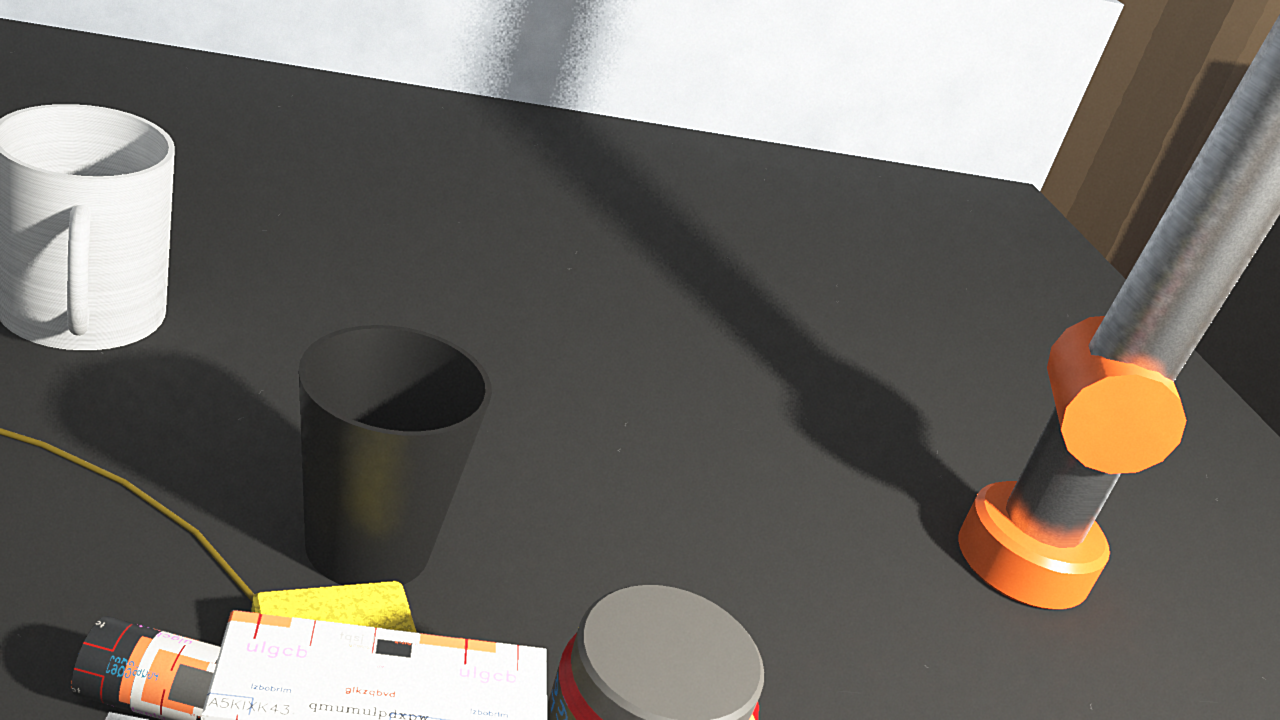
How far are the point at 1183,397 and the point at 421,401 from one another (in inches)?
25.65

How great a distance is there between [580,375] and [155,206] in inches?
10.74

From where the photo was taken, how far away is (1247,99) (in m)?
0.590

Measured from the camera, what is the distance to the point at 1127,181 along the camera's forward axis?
2.793 metres

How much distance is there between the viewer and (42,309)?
0.688m

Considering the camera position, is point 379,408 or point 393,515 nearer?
point 393,515

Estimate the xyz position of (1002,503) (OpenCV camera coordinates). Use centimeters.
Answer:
(21.2, 8.4, 73.7)

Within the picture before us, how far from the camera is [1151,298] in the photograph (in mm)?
637

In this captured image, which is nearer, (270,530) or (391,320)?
(270,530)

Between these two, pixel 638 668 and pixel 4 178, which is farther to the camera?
pixel 4 178

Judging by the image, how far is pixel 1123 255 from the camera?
2.845 meters

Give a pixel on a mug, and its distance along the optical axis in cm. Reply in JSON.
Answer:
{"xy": [83, 225], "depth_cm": 64.3}

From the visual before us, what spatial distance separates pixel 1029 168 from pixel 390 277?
757mm

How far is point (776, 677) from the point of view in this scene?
2.040 ft

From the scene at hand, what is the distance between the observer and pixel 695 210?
1.065 metres

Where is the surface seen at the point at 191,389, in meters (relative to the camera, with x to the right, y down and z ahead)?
(-0.249, 0.016, 0.700)

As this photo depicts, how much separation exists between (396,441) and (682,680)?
0.169 m

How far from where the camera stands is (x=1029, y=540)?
0.712 m
